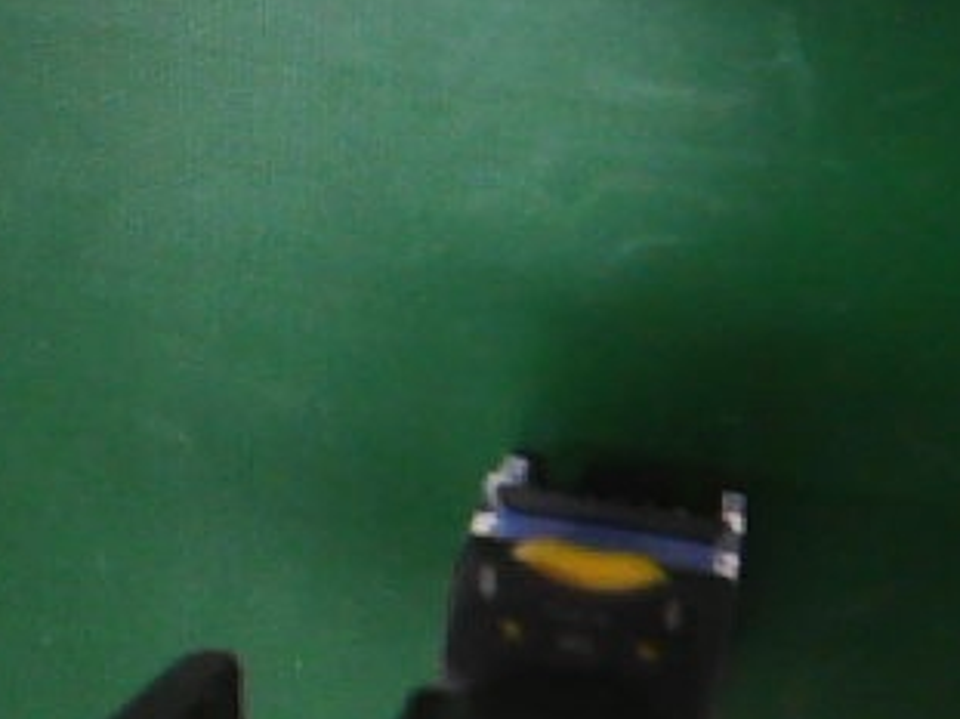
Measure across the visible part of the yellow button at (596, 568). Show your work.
Physical size ≈ 1.5 cm
Edge pixels: (513, 554), (665, 581)
Apparent size = √((665 − 513)² + (581 − 554)²) = 154 px
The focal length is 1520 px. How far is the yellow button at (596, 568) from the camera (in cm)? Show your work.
Distance from the camera = focal length × physical size / apparent size = 1520 × 1.5 / 154 = 14.8 cm
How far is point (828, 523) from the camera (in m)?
0.182
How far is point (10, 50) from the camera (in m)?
0.175
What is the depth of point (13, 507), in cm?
19.2
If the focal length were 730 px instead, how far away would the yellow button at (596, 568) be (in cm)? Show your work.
Distance from the camera = focal length × physical size / apparent size = 730 × 1.5 / 154 = 7.1 cm
